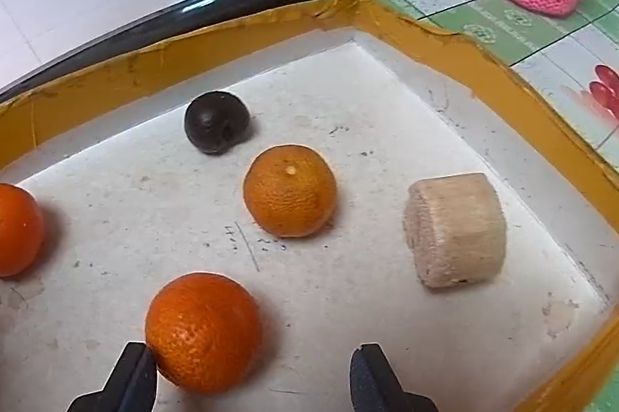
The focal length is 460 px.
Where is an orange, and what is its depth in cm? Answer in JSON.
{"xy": [203, 331], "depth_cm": 12.0}
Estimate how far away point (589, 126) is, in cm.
19.3
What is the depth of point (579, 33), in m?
0.238
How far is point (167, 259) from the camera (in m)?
0.164
